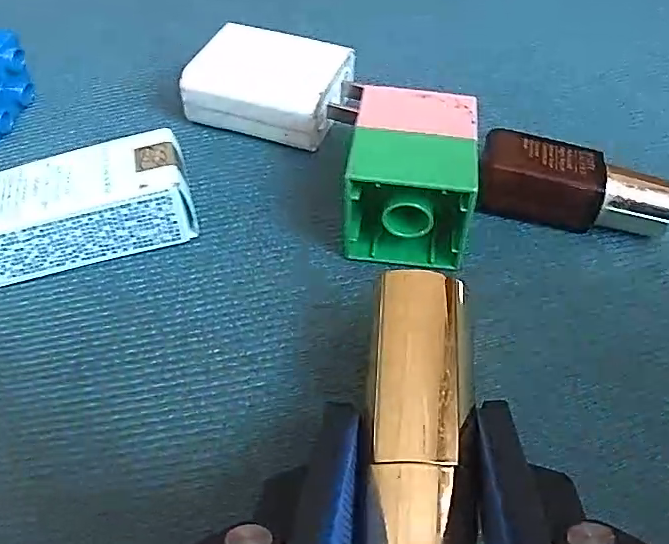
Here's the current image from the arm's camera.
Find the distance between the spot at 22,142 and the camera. 20 centimetres.
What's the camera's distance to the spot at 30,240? 15 centimetres.
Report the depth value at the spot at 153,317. 16 centimetres.
